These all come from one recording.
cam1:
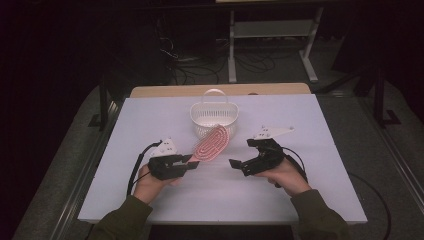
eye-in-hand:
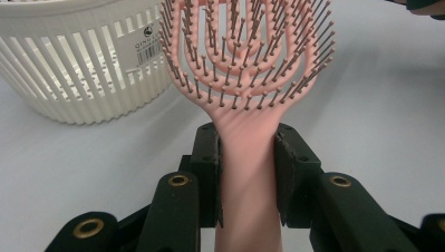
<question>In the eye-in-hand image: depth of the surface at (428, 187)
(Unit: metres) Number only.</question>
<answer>0.189</answer>
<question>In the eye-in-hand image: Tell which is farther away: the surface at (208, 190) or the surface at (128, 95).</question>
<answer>surface at (128, 95)</answer>
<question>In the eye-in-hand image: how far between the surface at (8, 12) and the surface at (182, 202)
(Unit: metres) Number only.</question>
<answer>0.138</answer>
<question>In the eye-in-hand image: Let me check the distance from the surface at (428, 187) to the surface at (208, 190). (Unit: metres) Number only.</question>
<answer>0.203</answer>
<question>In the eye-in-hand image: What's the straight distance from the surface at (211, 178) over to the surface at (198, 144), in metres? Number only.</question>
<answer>0.016</answer>
